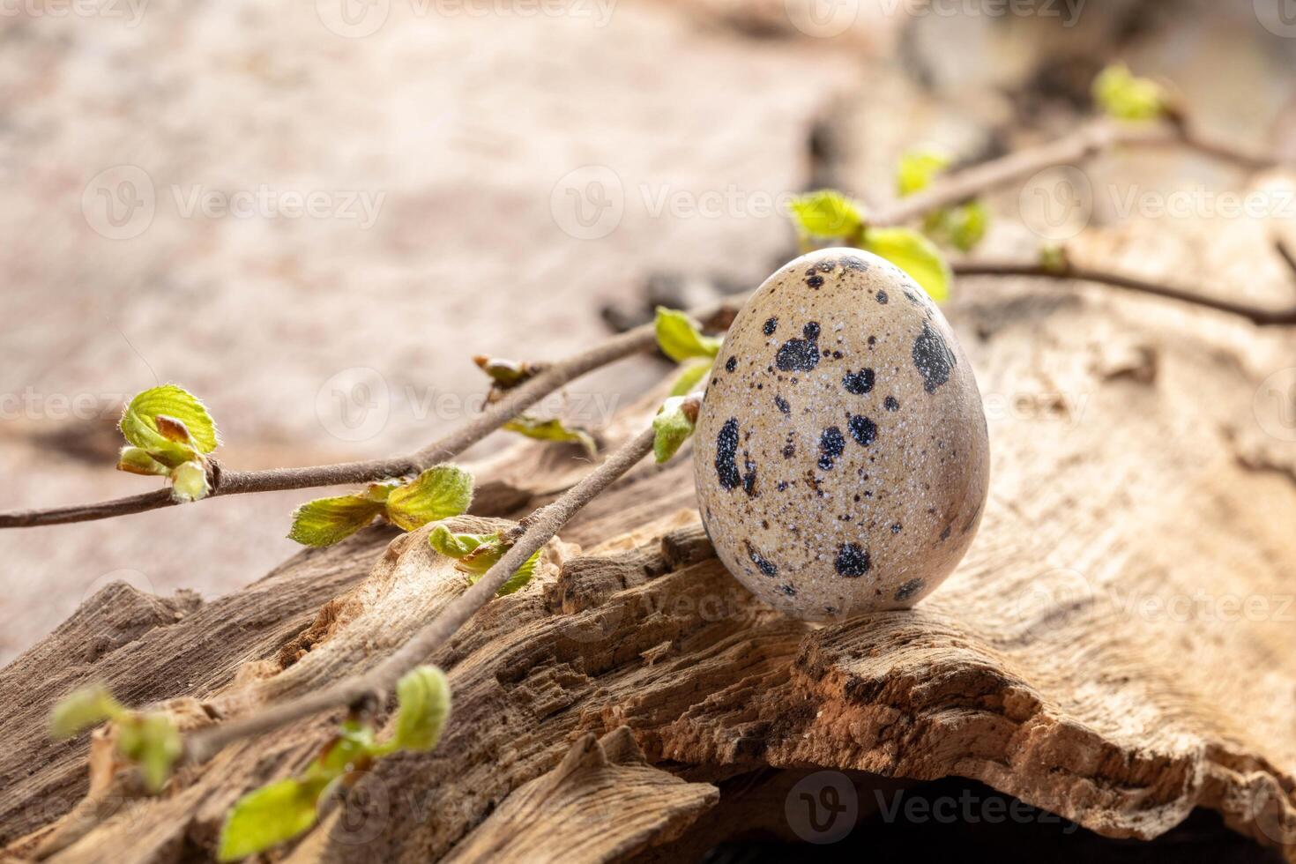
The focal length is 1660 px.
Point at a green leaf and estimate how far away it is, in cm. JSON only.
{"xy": [481, 556], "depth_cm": 14.6}
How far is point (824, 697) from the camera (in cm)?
15.3
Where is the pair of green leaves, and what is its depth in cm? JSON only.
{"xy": [385, 504], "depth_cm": 15.6}
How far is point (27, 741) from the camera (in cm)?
14.9
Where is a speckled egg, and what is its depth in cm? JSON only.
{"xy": [841, 441], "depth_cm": 14.8}
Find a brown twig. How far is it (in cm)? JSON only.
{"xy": [438, 626], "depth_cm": 13.2}
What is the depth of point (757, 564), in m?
0.155
